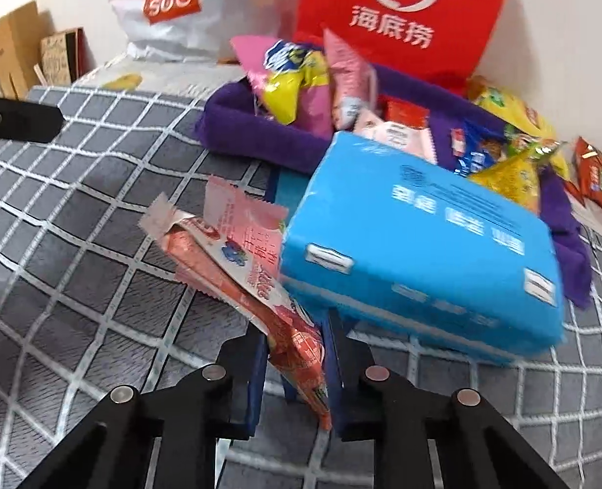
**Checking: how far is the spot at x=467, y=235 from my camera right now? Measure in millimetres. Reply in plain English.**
The spot at x=467, y=235 appears at a camera distance of 127 mm.

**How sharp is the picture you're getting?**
Somewhat soft and blurry

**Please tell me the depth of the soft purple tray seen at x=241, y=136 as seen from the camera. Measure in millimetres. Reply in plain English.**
The depth of the soft purple tray seen at x=241, y=136 is 198 mm.

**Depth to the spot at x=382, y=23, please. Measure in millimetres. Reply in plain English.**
The camera is separated from the spot at x=382, y=23 by 268 mm.

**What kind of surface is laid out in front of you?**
It's a dark grey surface with a grid of pale lines across it.

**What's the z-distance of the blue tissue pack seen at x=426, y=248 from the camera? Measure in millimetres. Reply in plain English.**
Judging by eye, the blue tissue pack seen at x=426, y=248 is 122 mm from the camera.

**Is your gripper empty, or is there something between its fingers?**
There is a shiny red and white wrapped packet between its fingers.

